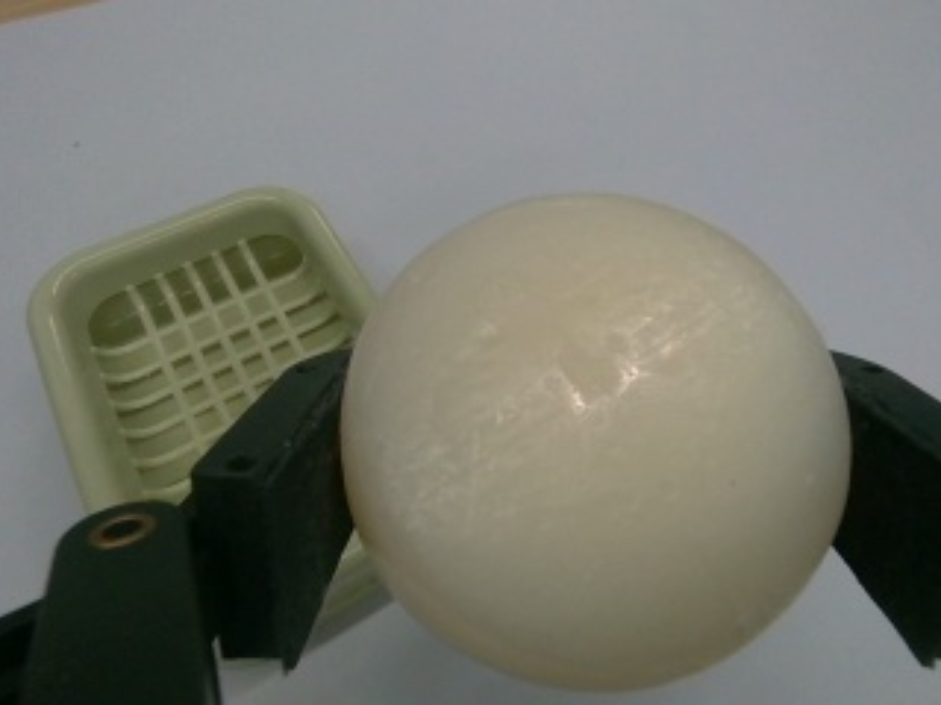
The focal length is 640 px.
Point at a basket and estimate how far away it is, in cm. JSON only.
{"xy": [189, 345], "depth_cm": 19.0}
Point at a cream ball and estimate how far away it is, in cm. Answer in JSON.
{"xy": [595, 442], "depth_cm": 6.9}
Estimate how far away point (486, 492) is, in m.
0.070
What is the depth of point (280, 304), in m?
0.199
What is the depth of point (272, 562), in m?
0.068
